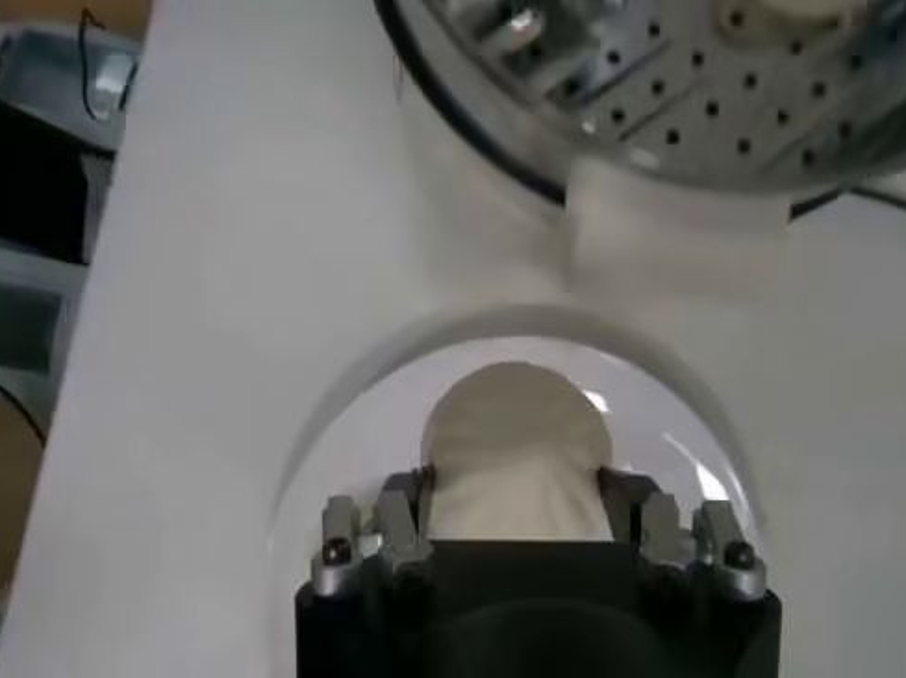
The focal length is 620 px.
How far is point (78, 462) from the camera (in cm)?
38.1
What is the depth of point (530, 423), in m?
0.241
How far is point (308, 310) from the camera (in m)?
0.405
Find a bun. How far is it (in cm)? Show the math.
Position in the image: (512, 451)
Endpoints: (425, 449), (612, 452)
Apparent size = √((612 - 425)² + (452 - 449)²) = 187 px
True size ≈ 7.2 cm
Distance = focal length × true size / apparent size = 620 × 7.2 / 187 = 23.9 cm
